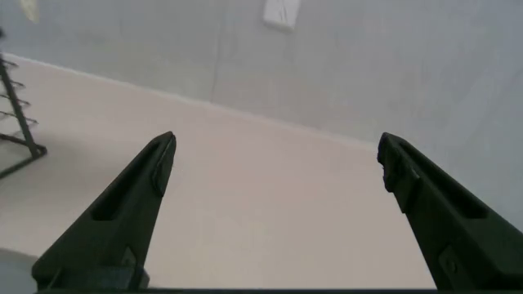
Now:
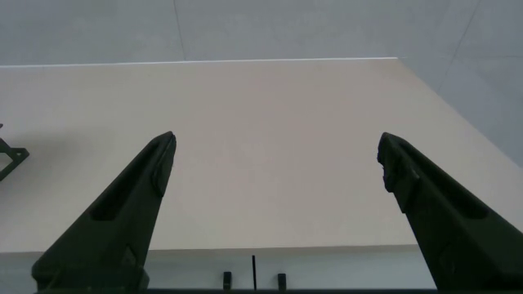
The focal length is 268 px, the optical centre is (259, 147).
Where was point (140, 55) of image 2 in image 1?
[172, 84]
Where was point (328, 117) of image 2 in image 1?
[333, 188]
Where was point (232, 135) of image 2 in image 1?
[240, 183]
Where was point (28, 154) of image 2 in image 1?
[45, 153]
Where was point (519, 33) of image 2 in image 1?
[517, 152]
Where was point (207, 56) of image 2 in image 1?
[232, 101]
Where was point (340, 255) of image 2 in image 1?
out of view
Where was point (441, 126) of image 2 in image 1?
hidden
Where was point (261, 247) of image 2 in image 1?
out of view
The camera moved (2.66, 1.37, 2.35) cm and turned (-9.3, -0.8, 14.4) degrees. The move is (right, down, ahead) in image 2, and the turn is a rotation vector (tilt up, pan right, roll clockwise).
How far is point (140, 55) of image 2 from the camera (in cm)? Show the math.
In image 1: (172, 84)
Lens distortion: small
Corrected for the turn = (172, 84) rotated by (9.3, 0.8, -14.4) degrees = (153, 62)
Shift in x = 153 − 140 = 13 px
Pixels from centre = 153 − 259 = -106 px
Depth = (focal length × move right − pixels from centre × move ahead) / shift = (268 × 2.66 − (-106) × 2.35) / 13 = (712.88 − (-249.1)) / 13 = 961.98 / 13 = 74.0 cm
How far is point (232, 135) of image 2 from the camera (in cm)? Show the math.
In image 1: (240, 183)
Lens distortion: small
Corrected for the turn = (240, 183) rotated by (9.3, 0.8, -14.4) degrees = (248, 143)
Shift in x = 248 − 232 = 16 px
Pixels from centre = 248 − 259 = -11 px
Depth = (focal length × move right − pixels from centre × move ahead) / shift = (268 × 2.66 − (-11) × 2.35) / 16 = (712.88 − (-25.85)) / 16 = 738.73 / 16 = 46.2 cm
